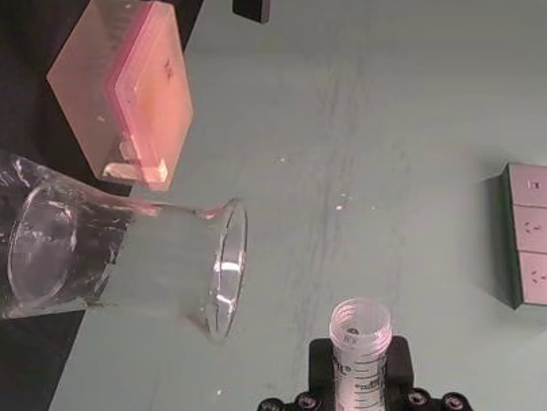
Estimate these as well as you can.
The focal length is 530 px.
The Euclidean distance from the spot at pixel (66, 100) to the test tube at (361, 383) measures twenty-seven centimetres.
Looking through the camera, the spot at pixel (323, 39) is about one hundred five centimetres away.
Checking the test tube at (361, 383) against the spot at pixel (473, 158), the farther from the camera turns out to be the spot at pixel (473, 158).
